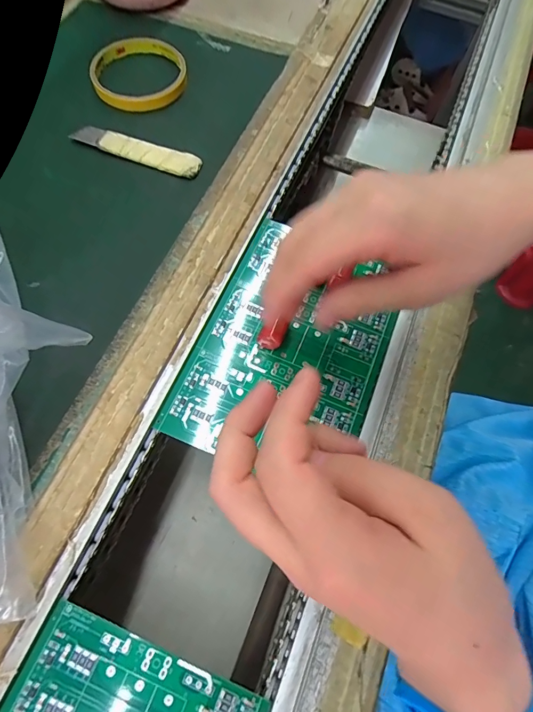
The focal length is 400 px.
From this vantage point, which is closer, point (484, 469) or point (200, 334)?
point (200, 334)

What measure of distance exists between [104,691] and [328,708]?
114mm

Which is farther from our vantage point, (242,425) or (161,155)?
(161,155)

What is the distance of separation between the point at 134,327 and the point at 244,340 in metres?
0.07

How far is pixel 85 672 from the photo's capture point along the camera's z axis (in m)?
0.21

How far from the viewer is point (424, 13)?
2.577 ft

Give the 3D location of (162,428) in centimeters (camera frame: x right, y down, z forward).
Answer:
(-6.7, 4.6, 26.0)

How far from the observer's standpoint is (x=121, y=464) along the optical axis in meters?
0.25

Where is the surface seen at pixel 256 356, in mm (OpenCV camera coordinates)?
(-7, 1, 283)

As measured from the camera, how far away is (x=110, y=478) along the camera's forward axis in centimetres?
24.2

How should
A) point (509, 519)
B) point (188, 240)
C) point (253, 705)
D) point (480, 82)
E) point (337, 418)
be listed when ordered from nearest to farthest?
point (253, 705) → point (337, 418) → point (188, 240) → point (509, 519) → point (480, 82)

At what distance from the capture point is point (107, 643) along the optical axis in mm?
214

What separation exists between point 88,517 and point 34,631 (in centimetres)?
5.8

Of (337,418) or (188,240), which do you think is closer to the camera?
(337,418)

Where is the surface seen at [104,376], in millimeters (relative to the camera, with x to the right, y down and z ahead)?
(-104, 13, 258)

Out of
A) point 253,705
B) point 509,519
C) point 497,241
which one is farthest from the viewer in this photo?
point 509,519

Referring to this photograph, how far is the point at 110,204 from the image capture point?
0.32m

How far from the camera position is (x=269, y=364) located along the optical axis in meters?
0.28

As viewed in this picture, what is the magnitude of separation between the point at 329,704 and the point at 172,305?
0.24m

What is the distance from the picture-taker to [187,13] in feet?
1.34

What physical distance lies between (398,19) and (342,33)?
0.898 feet

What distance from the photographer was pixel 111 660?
8.32 inches

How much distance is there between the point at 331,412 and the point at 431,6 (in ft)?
2.87
